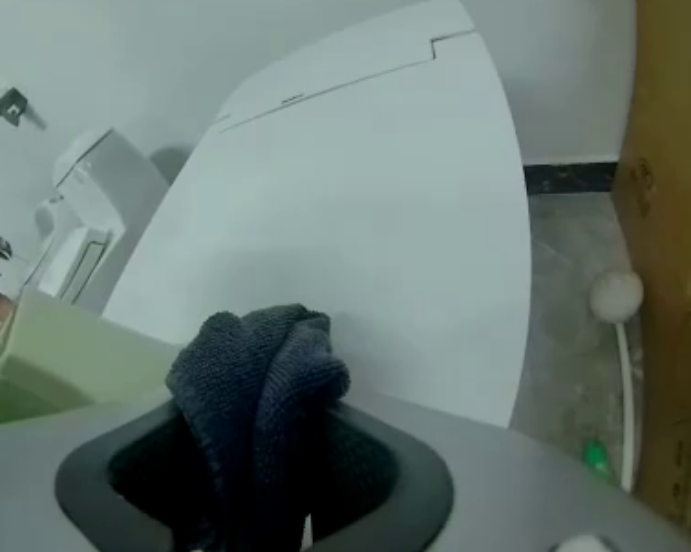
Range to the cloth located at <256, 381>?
The cloth located at <256, 381> sits about 8.2 cm away.
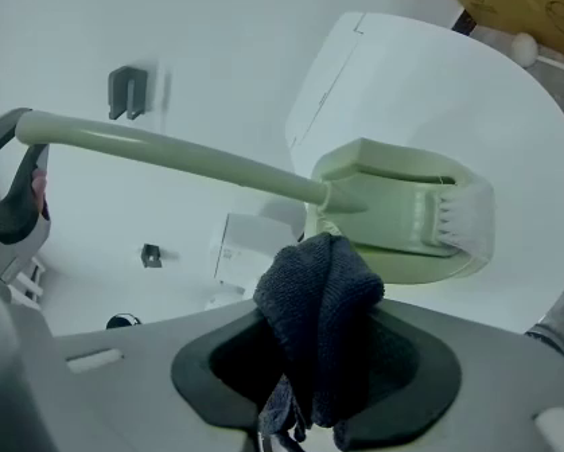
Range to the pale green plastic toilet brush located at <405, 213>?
The pale green plastic toilet brush located at <405, 213> sits about 11.9 cm away.
